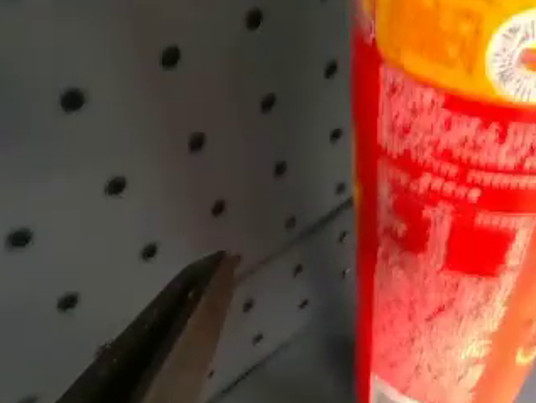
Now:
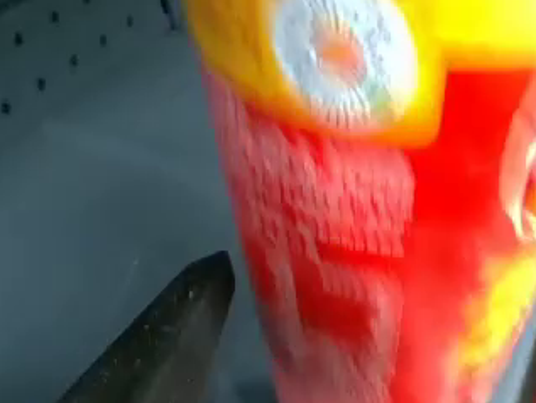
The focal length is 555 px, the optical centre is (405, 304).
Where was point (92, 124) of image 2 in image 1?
hidden
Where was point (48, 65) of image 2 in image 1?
hidden
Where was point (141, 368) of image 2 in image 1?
on the gripper
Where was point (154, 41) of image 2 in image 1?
out of view
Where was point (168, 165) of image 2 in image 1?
out of view
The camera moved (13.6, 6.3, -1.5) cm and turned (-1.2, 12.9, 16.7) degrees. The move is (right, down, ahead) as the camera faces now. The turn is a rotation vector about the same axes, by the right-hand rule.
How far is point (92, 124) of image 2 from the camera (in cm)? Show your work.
Same point in image 1: hidden, so can't triangulate
Depth by eye ~ 25.9 cm
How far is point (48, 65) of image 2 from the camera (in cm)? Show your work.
Same point in image 1: hidden, so can't triangulate
Depth by eye ~ 24.0 cm
